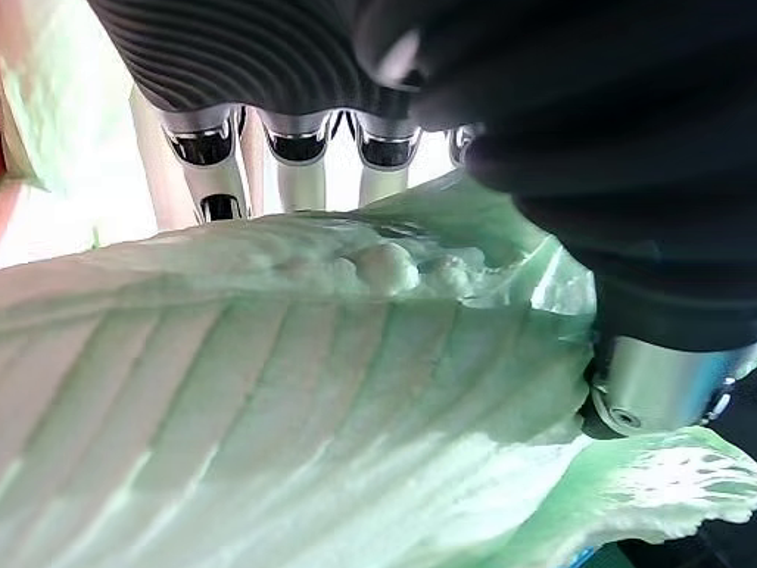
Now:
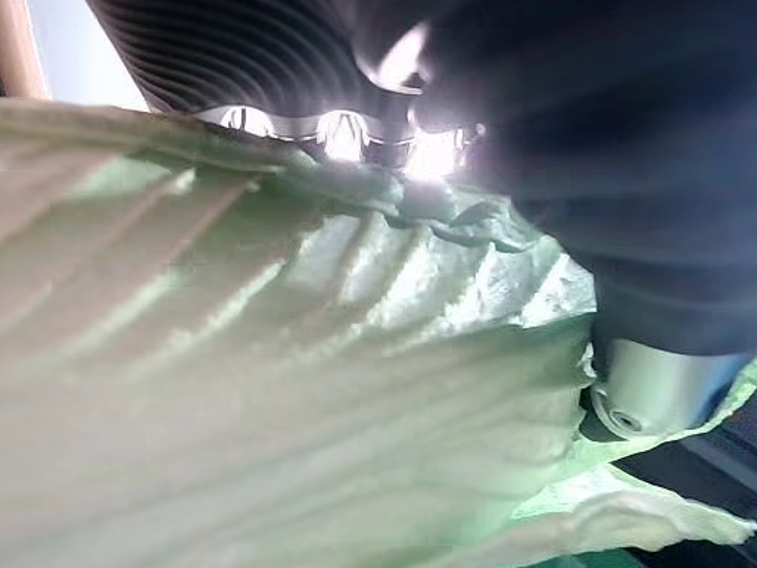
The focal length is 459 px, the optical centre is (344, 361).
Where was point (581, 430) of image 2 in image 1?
on the gripper
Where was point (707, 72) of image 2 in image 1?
on the gripper
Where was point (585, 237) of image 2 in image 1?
on the gripper
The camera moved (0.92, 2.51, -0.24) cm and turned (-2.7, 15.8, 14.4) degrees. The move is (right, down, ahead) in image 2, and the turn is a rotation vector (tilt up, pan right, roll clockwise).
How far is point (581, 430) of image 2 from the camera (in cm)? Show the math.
Same point in image 1: it moves with the camera, so can't triangulate
Depth by eye ≈ 9.1 cm
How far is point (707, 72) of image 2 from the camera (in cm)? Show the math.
Same point in image 1: it moves with the camera, so can't triangulate
Depth by eye ≈ 3.7 cm
